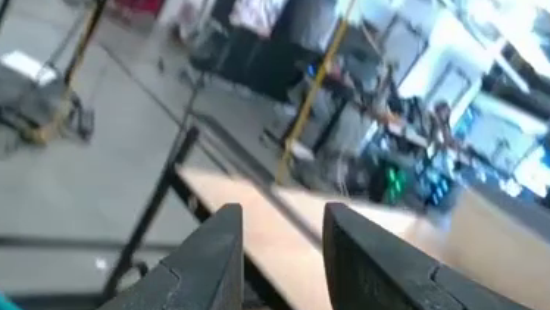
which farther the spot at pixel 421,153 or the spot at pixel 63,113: the spot at pixel 421,153
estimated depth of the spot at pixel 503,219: 0.4 m
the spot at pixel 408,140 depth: 4.0 m
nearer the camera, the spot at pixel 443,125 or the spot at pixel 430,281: the spot at pixel 430,281
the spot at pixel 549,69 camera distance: 4.3 m
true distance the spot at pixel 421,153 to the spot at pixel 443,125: 0.4 m
